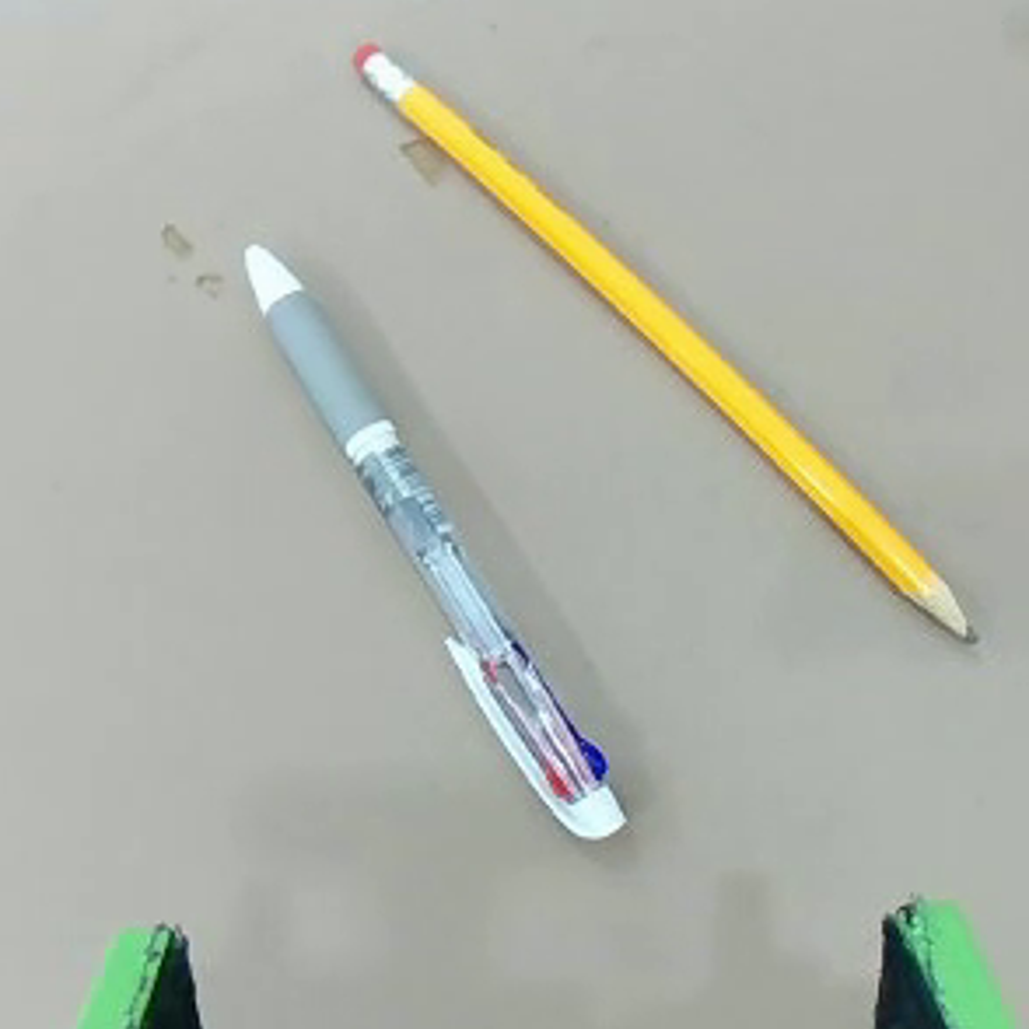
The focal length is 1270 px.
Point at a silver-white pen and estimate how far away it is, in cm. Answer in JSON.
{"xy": [421, 526], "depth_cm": 24.6}
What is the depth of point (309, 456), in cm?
26.0
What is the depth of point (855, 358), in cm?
24.4
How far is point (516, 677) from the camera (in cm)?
24.2
